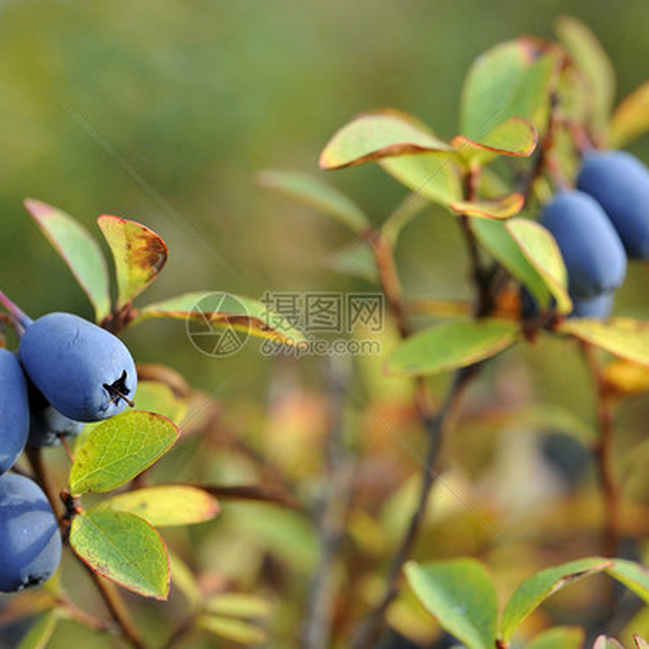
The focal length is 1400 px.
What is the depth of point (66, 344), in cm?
13.4
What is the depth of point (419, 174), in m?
0.165
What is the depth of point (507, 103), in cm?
16.5
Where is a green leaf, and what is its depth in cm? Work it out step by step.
Location: (226, 314)
Edges: (141, 309), (301, 332)
Size in pixels = √((301 − 141)² + (332 − 309)²) = 162 px
True size ≈ 1.7 cm
Distance from the camera = focal length × true size / size in pixels = 1400 × 1.7 / 162 = 14.7 cm
